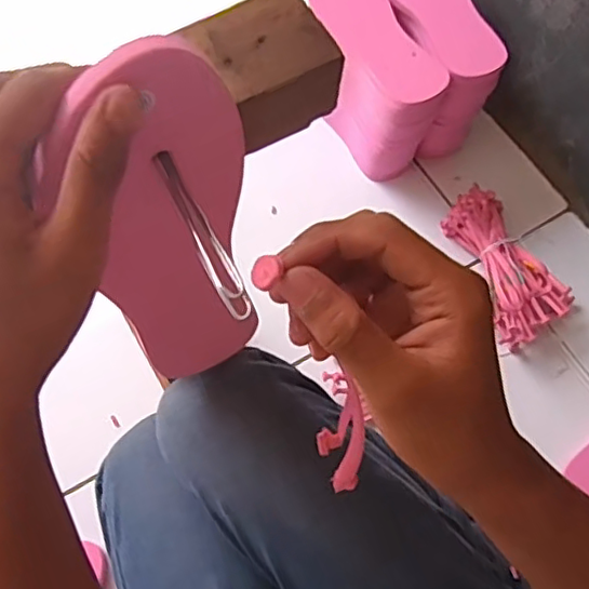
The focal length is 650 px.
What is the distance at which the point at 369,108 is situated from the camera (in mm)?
821

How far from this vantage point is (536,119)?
2.883 feet

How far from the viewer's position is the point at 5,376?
0.237 metres

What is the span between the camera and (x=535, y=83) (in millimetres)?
850

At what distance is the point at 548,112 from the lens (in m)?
0.854

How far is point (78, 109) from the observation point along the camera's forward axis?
23.6 centimetres

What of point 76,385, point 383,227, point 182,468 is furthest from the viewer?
point 76,385

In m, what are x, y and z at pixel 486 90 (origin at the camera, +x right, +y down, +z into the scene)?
(0.235, -0.250, 0.812)

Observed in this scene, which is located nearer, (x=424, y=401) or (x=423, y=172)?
(x=424, y=401)

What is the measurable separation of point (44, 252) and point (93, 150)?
0.040m

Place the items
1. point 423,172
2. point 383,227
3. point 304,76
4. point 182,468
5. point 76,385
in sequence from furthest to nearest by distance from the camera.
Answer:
1. point 423,172
2. point 76,385
3. point 182,468
4. point 304,76
5. point 383,227

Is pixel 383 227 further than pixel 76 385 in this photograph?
No

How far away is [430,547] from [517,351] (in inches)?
17.15

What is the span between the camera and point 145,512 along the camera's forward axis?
1.718 ft

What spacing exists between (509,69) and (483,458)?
0.741 metres

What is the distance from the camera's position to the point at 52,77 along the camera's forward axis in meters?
0.242

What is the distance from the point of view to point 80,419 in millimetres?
784

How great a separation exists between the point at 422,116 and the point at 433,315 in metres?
0.604

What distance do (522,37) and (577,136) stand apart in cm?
14.4

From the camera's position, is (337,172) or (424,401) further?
(337,172)

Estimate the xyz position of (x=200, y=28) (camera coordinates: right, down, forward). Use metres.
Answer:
(-0.045, -0.125, 0.310)

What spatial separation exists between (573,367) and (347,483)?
1.736 feet

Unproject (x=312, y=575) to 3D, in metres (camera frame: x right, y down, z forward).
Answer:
(0.012, 0.192, 0.437)
